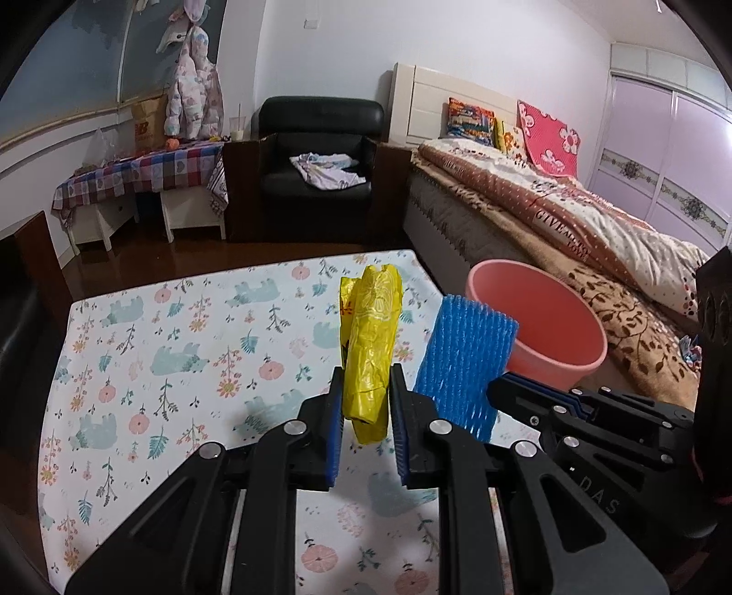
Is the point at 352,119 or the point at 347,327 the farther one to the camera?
the point at 352,119

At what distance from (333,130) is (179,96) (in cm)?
98.3

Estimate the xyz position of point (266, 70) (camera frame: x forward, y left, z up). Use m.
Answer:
(1.313, 0.674, 1.540)

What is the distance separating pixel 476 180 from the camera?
86.9 centimetres

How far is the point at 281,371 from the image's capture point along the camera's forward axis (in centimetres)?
24.4

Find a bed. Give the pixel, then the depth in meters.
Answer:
(572, 215), 0.541 meters

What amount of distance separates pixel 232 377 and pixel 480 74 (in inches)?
92.26

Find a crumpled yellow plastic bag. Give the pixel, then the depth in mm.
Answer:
[369,339], 117 mm

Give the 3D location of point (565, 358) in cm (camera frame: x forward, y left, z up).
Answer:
(35.7, -31.2, -8.9)

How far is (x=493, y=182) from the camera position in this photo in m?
0.79

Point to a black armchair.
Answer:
(320, 151)

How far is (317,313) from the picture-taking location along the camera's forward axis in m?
0.31

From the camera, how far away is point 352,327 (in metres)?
0.12

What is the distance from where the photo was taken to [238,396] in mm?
216

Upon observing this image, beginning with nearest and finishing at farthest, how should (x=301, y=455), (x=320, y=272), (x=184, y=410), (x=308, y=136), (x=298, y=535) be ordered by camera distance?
(x=301, y=455)
(x=298, y=535)
(x=184, y=410)
(x=320, y=272)
(x=308, y=136)

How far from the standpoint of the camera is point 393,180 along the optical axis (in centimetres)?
128.2

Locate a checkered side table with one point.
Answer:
[137,174]

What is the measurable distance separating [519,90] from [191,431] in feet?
8.65

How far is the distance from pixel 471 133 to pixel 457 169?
2.935ft

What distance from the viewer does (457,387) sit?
0.499 ft

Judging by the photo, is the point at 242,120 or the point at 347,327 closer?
the point at 347,327

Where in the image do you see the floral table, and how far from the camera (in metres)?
(183,366), 0.225 metres
